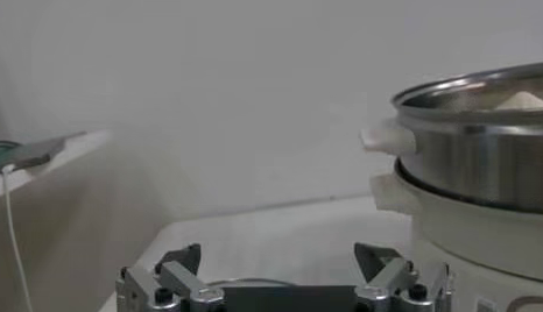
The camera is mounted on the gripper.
How far from the surface at column 484, row 80 is the steamer at column 517, row 195 (cm)? No need to be exact. Answer in JSON.

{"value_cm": 24}

How far from the surface at column 521, row 1 is the surface at column 286, row 2 (cm)? No need to be exact. Answer in JSON.

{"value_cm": 39}

How far from the surface at column 189, row 90 is the surface at column 274, row 27 (cm)? No need to be exact. Answer in JSON.

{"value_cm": 20}

How far from the surface at column 350, row 275 is the surface at column 203, row 229 (cm)? No need to be exact. Answer in JSON.

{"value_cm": 32}

How far does the camera sit from the steamer at column 517, row 195 (cm)? No need to be exact. Answer in JSON.

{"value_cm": 27}

